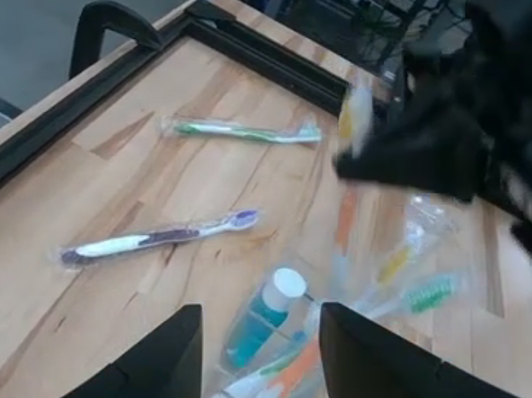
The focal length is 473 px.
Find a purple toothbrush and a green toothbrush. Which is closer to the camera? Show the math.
Purple toothbrush: pixel (160, 237), depth ~ 40.6 cm
Green toothbrush: pixel (243, 130), depth ~ 55.1 cm
Comparison: 40.6 < 55.1
Closer: purple toothbrush
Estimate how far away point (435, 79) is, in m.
0.298
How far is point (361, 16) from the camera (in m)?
2.853
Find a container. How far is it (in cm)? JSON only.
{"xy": [264, 326], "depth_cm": 31.2}
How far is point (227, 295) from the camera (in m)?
0.399
